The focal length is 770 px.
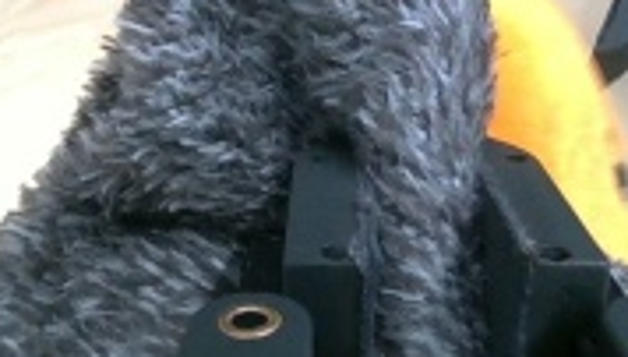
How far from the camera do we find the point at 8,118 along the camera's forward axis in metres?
0.261

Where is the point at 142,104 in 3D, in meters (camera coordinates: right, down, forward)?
(-0.019, -0.009, 0.088)

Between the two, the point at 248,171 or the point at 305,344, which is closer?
the point at 305,344

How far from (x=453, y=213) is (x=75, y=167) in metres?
0.043

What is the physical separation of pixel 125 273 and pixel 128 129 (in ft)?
0.054

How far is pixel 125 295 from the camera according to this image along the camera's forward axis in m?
0.087

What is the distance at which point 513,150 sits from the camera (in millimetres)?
98

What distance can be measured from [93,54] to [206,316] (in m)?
0.239

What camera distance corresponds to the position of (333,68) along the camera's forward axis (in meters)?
0.085

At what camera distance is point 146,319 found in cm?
8.6

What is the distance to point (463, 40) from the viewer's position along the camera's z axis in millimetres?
85

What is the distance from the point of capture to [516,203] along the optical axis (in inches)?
3.30

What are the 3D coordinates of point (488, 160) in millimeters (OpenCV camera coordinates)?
(21, -2, 93)

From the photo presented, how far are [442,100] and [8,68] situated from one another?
230mm

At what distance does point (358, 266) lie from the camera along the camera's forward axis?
0.239 ft

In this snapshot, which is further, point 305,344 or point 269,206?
point 269,206

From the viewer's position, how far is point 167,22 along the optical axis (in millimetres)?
89

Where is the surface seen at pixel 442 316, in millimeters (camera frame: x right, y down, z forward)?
(14, 15, 81)

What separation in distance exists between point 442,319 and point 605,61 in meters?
0.087
